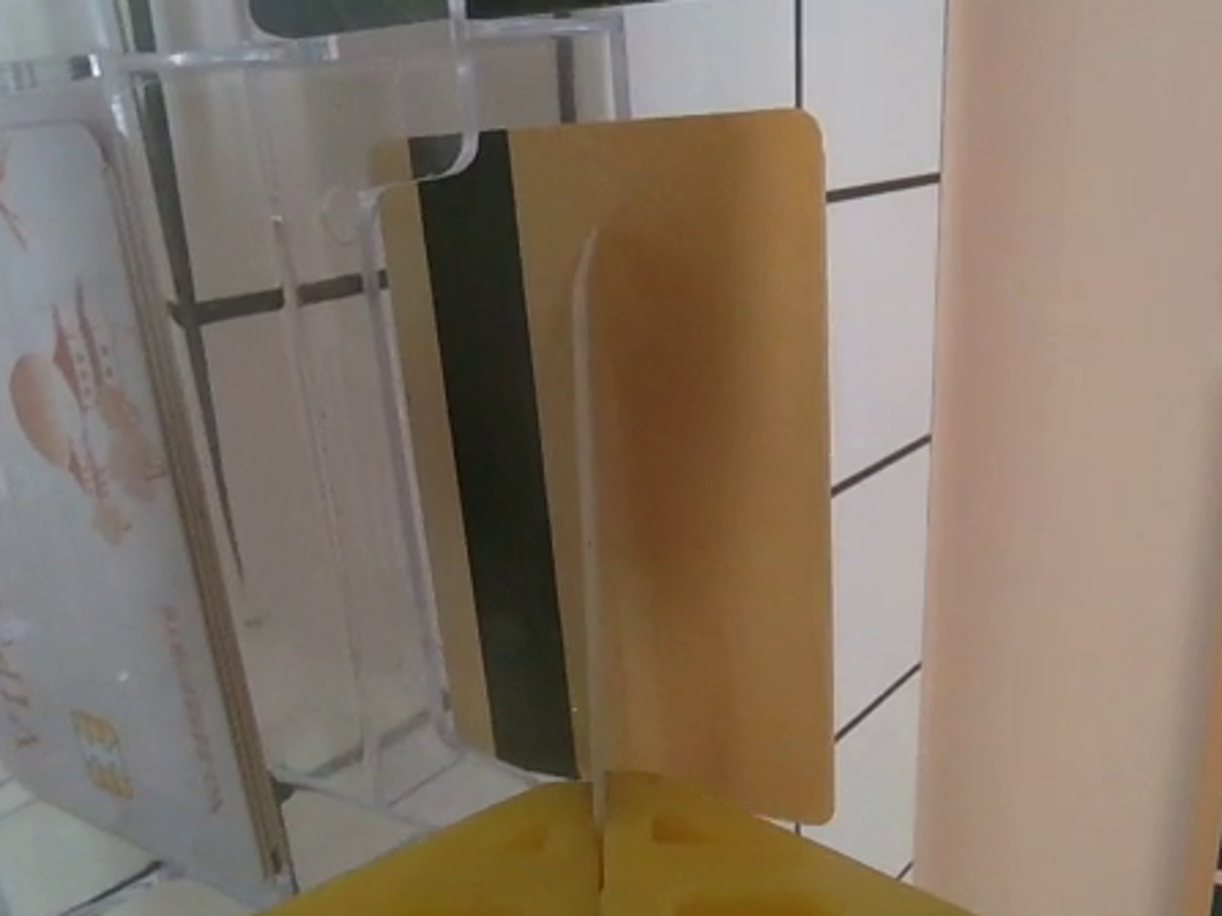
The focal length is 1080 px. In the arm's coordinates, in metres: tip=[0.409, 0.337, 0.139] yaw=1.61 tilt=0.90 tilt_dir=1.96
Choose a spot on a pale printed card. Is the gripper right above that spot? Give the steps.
Pale printed card: at (34, 488)
Spot straight below the gripper: (10, 577)
Offset right in the image ≈ -0.015 m (measured in the arm's xy plane; from this camera angle, the point appears right of the landing spot)
Offset up in the image ≈ 0.025 m
Image right, in the arm's axes = (cos(yaw), sin(yaw)) = (cos(1.61), sin(1.61)) = (-0.039, 0.999)
Image up, in the arm's axes = (-sin(yaw), cos(yaw)) = (-0.999, -0.039)
Move = offset right × image right + offset up × image up = -0.015 × (-0.039, 0.999) + 0.025 × (-0.999, -0.039) = (-0.024, -0.016) m
Goal = tip + move = (0.409, 0.337) + (-0.024, -0.016) = (0.385, 0.321) m
Distance to move = √((-0.024)² + (-0.016)²) = 0.029 m
Lined up (within 0.02 m)? 0.029 ≥ 0.02, so no
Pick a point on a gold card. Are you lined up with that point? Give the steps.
Gold card: at (646, 463)
Spot straight below the gripper: (10, 577)
Offset right in the image ≈ 0.033 m
Offset up in the image ≈ 0.026 m
Image right, in the arm's axes = (cos(yaw), sin(yaw)) = (cos(1.61), sin(1.61)) = (-0.039, 0.999)
Image up, in the arm's axes = (-sin(yaw), cos(yaw)) = (-0.999, -0.039)
Move = offset right × image right + offset up × image up = 0.033 × (-0.039, 0.999) + 0.026 × (-0.999, -0.039) = (-0.027, 0.032) m
Goal = tip + move = (0.409, 0.337) + (-0.027, 0.032) = (0.382, 0.369) m
Distance to move = √((-0.027)² + 0.032²) = 0.042 m
Lined up (within 0.02 m)? 0.042 ≥ 0.02, so no
